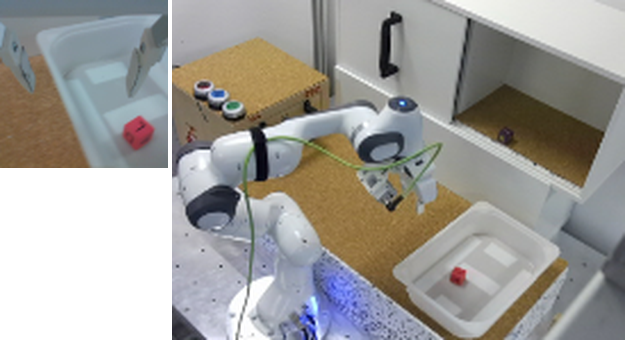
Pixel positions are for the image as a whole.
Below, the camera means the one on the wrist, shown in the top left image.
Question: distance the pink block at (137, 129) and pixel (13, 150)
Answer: 8.3 inches

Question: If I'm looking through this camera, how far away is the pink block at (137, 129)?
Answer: 13.9 inches

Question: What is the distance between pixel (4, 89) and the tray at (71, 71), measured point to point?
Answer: 6.0 inches

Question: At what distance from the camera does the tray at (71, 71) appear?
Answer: 19.8 inches

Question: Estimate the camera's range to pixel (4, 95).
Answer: 17.4 inches

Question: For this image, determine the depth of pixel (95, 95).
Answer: 17.8 inches

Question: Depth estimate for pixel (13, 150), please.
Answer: 14.1 inches

